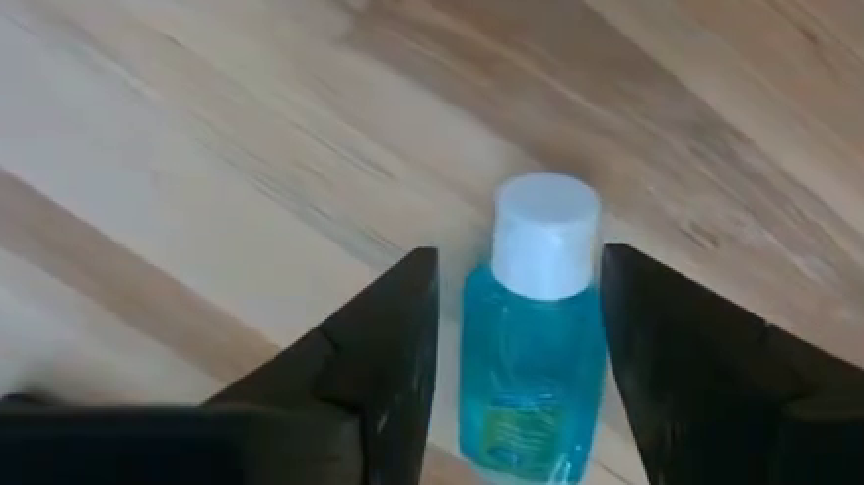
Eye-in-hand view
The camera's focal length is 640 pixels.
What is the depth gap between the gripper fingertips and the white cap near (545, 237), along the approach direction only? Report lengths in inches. 0.9 inches.
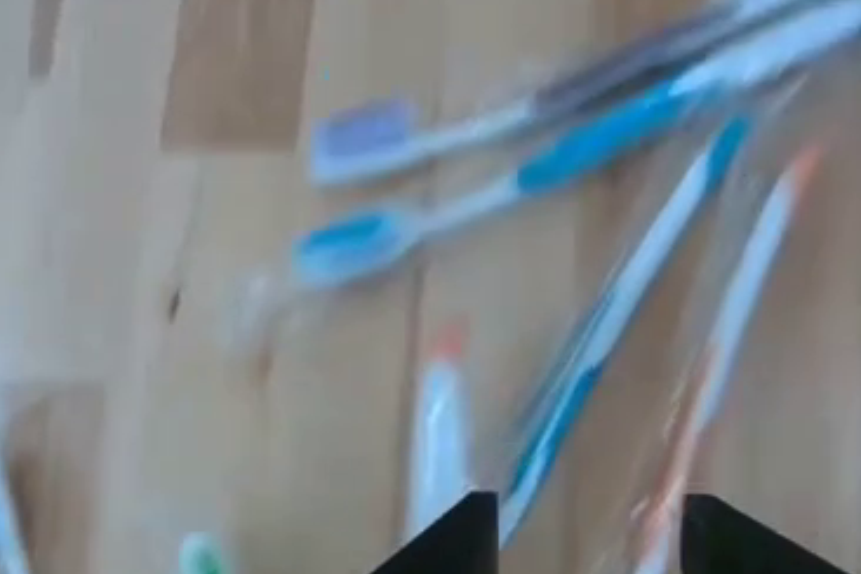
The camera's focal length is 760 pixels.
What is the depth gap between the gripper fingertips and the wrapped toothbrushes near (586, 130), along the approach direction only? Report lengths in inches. 5.1 inches.
